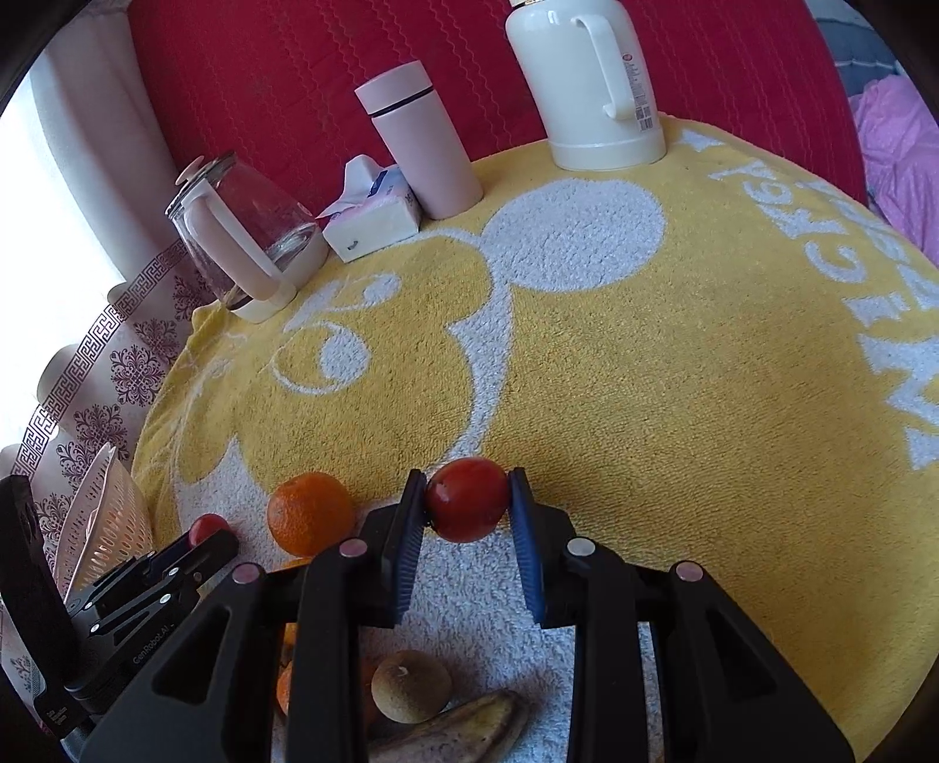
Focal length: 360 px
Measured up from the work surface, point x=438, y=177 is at 3.6 centimetres.
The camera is 12.6 centimetres above the work surface.
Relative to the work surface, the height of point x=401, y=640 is 0.0 centimetres.
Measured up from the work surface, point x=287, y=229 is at 5.6 centimetres.
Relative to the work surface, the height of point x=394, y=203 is 3.4 centimetres.
